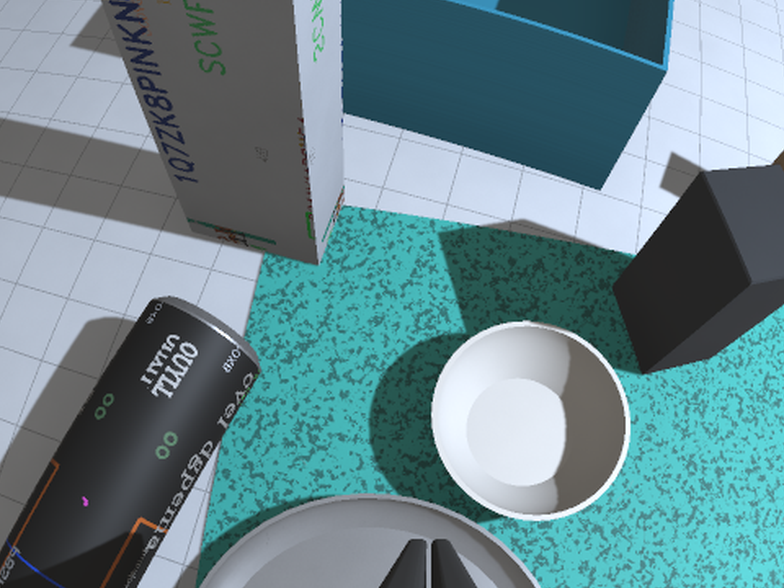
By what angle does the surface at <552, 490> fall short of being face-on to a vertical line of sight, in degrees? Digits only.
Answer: 51
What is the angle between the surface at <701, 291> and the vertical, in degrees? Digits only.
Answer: 0
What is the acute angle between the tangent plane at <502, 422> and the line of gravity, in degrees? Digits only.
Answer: 90
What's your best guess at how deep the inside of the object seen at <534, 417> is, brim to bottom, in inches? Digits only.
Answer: 0.9
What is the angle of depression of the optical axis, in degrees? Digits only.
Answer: 65
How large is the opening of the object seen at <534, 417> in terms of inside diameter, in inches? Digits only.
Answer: 3.0
